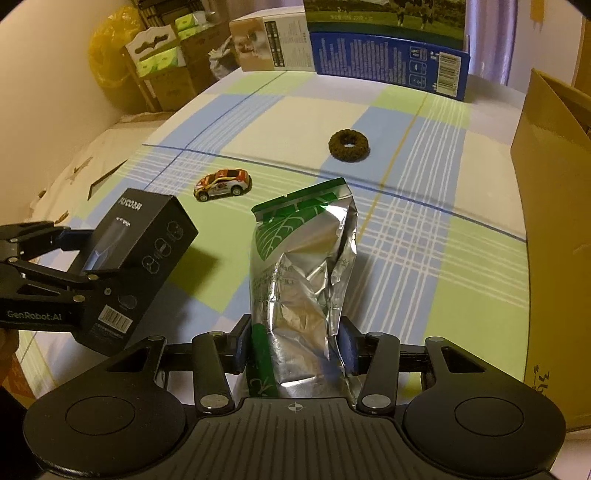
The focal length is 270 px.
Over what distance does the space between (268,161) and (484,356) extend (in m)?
0.292

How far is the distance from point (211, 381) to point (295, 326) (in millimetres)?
59

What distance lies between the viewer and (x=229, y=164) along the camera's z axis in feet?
1.058

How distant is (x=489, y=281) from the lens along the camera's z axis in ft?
0.614

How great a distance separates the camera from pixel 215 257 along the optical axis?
0.245 meters

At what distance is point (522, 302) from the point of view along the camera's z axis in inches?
6.69

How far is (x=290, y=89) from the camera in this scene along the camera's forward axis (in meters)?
0.421

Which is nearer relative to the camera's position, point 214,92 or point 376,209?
point 376,209

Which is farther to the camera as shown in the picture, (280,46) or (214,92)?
(214,92)

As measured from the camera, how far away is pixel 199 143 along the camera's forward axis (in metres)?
0.368

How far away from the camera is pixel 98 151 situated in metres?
1.100

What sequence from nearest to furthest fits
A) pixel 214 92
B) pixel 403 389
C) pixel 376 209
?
pixel 403 389
pixel 376 209
pixel 214 92

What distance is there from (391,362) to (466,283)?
0.160 m

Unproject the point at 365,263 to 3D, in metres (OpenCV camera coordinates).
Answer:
(0.056, 0.007, 0.217)

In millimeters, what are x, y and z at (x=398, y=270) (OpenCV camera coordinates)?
(82, 12, 209)

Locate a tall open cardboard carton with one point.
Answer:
(554,221)

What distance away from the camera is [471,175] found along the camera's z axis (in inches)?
9.95

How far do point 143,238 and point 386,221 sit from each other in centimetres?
19.9
